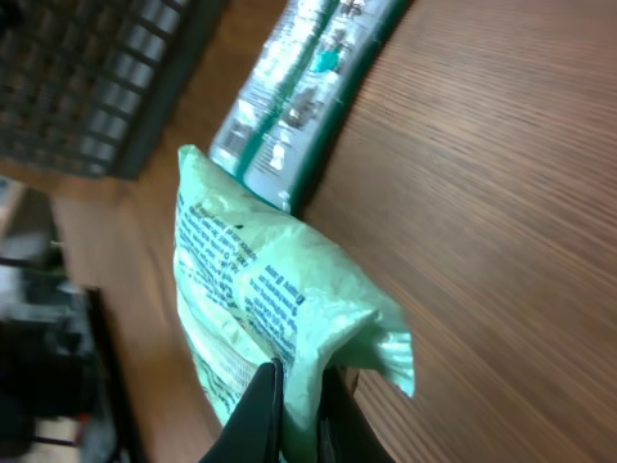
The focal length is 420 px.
1. Tell me how far into the scene the surface at (545, 268) sits, measured from the camera.
196 mm
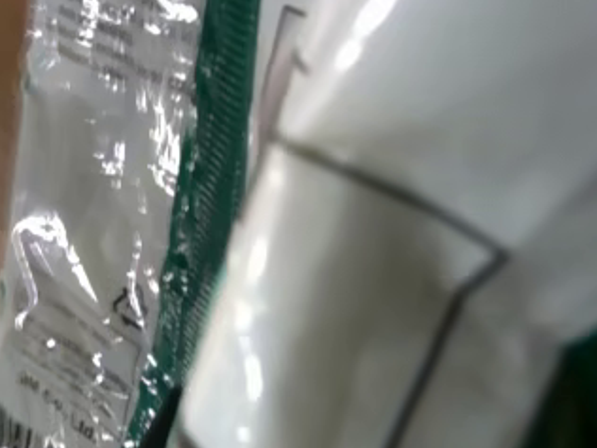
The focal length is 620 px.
2. Tell me how far into the scene the surface at (36, 339) sits, measured from the camera.
143 mm
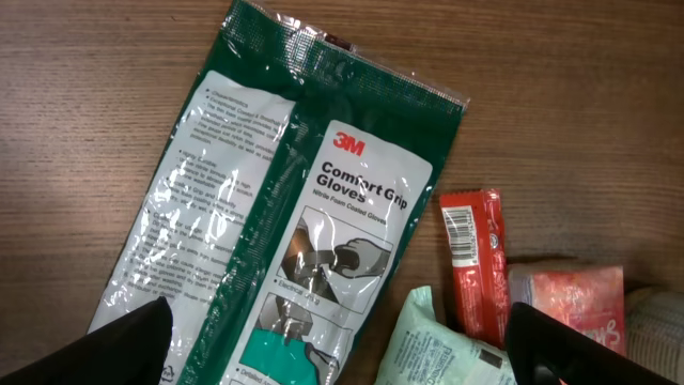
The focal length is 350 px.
3. Tell me how far into the scene the surface at (440, 72) sits, measured from the camera.
200 mm
